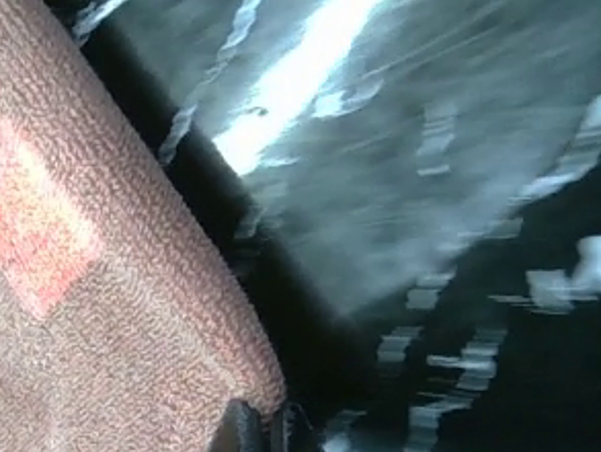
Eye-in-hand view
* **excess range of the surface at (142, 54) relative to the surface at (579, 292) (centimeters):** 3.4
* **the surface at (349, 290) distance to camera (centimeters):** 14.1
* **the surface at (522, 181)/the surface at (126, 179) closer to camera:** surface at (522, 181)
